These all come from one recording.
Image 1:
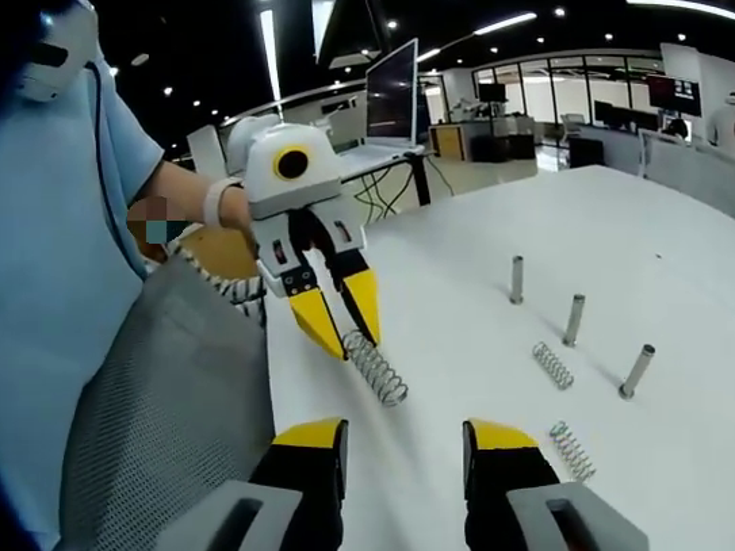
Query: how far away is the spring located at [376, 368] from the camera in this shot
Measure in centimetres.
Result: 14.9cm
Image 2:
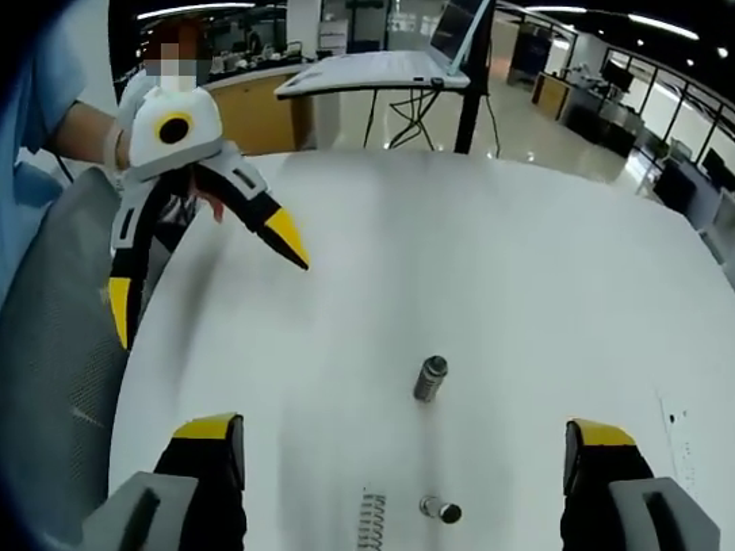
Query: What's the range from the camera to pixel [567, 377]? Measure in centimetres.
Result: 19.9cm
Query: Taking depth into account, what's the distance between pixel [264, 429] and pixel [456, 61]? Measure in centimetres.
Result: 44.5cm
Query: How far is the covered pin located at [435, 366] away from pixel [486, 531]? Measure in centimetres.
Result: 13.3cm
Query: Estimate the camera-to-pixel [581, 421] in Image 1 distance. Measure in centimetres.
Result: 15.9cm
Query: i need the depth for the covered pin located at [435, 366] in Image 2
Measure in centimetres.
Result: 15.6cm
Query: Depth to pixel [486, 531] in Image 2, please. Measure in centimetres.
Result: 12.5cm
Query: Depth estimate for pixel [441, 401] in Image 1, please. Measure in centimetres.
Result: 22.5cm
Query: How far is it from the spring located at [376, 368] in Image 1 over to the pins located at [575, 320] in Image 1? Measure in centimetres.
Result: 19.6cm
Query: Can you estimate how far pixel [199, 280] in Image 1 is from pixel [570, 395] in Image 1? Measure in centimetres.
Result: 43.7cm
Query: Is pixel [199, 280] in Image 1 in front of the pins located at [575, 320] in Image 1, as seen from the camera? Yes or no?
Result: no
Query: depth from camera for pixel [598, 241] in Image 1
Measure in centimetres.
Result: 36.4cm
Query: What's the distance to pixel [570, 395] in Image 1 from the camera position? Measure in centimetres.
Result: 18.2cm
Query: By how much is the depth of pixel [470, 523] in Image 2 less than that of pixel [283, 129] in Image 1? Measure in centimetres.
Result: 5.6cm
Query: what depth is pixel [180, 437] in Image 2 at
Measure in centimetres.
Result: 7.3cm
